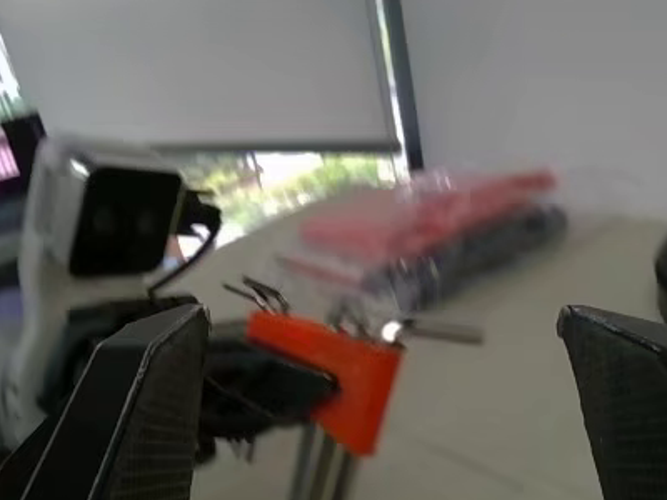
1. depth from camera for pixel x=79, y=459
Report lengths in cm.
6.2 centimetres.
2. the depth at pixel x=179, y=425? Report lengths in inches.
3.2 inches.
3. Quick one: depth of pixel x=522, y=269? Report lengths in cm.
60.4 centimetres.
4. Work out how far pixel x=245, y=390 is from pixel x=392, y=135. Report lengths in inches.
35.0 inches.
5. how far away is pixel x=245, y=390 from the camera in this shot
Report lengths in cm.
18.8 centimetres.
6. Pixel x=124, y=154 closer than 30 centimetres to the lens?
Yes.
